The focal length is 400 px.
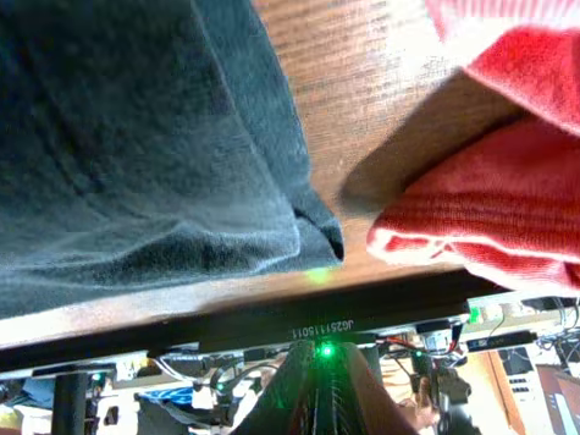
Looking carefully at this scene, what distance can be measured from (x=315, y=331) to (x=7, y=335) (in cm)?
21.4

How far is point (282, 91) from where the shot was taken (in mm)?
72

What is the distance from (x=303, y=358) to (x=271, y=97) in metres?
0.053

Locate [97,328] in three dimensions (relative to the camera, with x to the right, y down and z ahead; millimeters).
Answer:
(-140, 81, 301)

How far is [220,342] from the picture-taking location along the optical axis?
299 mm

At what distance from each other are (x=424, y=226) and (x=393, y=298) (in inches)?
7.14

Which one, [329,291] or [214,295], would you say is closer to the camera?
[214,295]

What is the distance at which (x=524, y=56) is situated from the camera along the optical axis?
5.8 cm

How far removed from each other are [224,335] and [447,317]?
0.160 m

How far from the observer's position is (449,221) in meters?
0.095

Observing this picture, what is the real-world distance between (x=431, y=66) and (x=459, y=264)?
0.665 ft

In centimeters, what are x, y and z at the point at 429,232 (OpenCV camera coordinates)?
(3.6, 0.4, 10.0)

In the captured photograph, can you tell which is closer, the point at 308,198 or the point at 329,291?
the point at 308,198

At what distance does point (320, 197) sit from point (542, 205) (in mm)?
60

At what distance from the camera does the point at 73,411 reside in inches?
14.61

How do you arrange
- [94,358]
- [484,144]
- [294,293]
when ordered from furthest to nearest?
[94,358] > [294,293] > [484,144]

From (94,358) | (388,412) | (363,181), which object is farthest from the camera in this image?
(94,358)

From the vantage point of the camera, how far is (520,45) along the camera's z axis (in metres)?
0.057

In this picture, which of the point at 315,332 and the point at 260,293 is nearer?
the point at 260,293

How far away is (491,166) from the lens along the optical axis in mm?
88

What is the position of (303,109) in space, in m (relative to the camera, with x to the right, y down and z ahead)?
(0.003, -0.021, 0.079)

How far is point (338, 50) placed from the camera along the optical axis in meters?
0.065

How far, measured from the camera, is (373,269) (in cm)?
22.0
